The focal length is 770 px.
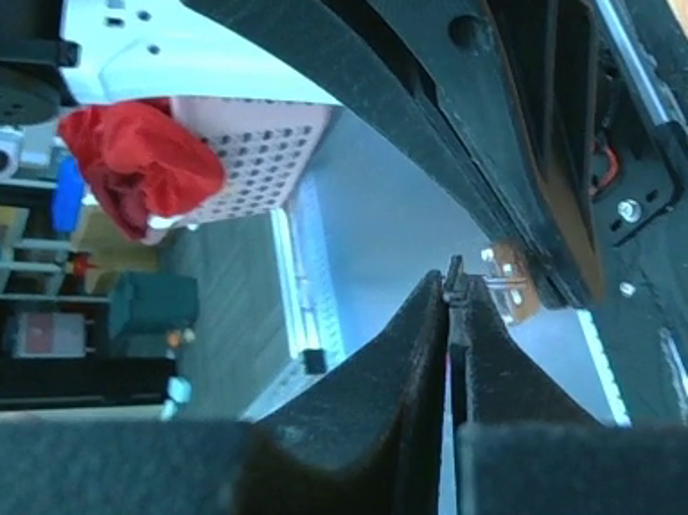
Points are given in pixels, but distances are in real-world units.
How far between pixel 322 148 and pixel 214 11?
2.587 ft

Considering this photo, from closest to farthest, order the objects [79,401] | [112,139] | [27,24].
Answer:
[27,24] → [112,139] → [79,401]

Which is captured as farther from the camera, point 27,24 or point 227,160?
point 227,160

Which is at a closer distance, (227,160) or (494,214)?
(494,214)

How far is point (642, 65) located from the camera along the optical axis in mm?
492

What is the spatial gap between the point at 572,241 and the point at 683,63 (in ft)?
1.17

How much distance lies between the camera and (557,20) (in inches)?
7.08

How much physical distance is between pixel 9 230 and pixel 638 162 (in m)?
4.58

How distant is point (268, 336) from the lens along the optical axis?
322.5cm

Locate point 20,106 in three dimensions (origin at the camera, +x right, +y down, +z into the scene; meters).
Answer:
(-0.157, -0.076, 0.411)

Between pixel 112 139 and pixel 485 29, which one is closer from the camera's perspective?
pixel 485 29

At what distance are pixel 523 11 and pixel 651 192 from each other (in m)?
0.33

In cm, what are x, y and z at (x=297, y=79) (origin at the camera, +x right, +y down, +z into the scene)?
(-2.5, -10.0, 43.8)

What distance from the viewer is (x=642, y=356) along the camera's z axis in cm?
46.8

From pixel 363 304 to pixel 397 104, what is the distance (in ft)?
2.14

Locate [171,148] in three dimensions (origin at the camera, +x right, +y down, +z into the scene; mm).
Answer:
(-161, -107, 776)

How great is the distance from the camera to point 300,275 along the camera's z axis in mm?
957

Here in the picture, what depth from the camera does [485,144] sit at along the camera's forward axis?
0.17 m

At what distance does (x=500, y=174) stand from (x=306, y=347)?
2.495 ft

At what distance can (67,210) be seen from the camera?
4.46 m

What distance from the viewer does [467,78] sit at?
15.5cm

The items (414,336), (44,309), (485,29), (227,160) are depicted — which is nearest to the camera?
(414,336)

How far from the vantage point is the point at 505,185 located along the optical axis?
17.0 cm
